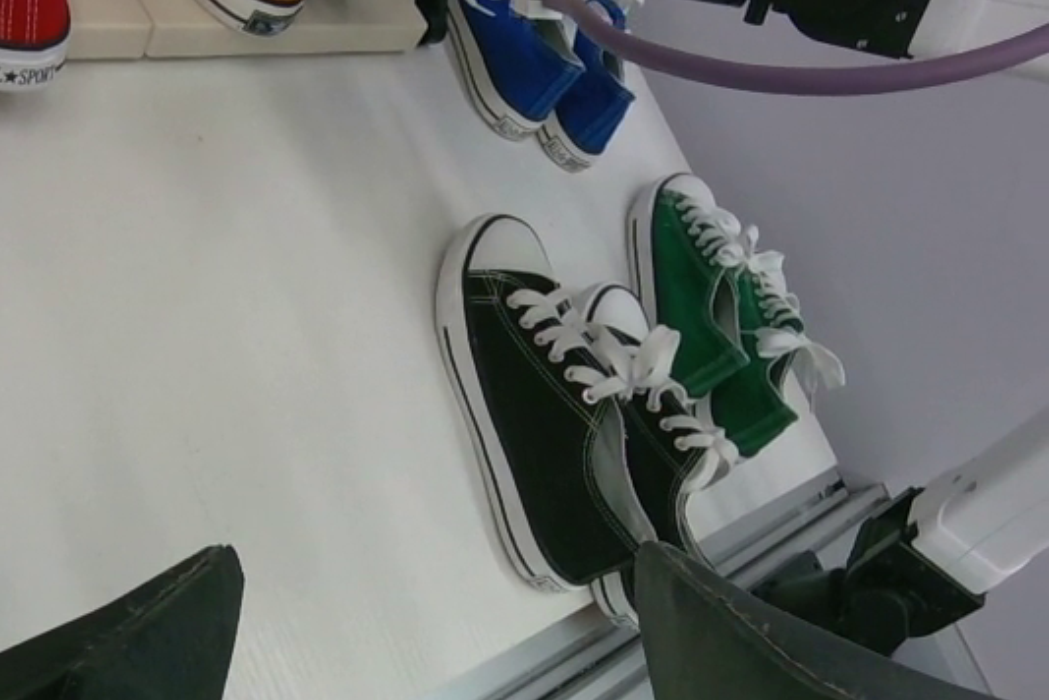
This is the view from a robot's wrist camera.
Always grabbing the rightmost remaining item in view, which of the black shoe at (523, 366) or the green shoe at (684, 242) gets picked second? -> the black shoe
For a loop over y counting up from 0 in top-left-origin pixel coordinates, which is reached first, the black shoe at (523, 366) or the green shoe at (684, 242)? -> the green shoe
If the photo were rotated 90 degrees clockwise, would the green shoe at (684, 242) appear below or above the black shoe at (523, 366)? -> below
